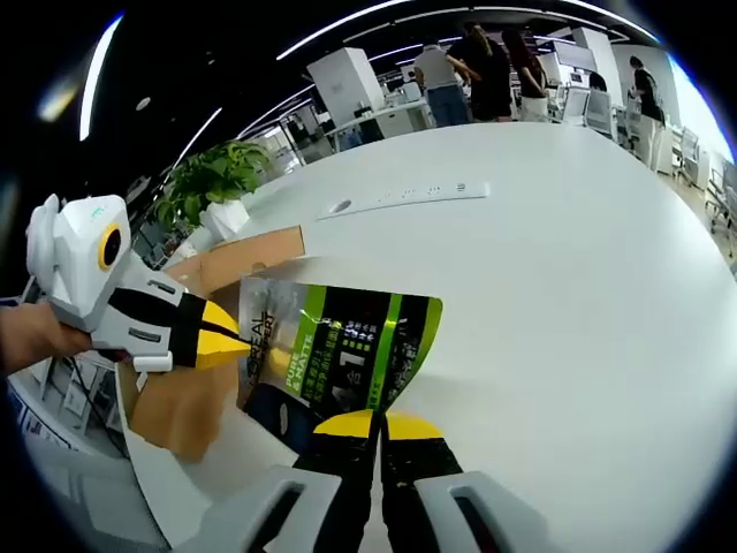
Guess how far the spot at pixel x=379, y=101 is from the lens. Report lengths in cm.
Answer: Around 400.6cm.
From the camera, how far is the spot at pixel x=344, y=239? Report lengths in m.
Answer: 0.331m.
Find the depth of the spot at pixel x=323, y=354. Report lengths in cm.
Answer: Approximately 14.1cm.
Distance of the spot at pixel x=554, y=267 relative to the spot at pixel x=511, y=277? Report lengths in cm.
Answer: roughly 4.4cm
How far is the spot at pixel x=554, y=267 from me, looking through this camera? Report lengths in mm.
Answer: Maybe 174mm.
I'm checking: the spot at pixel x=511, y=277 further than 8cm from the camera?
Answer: Yes
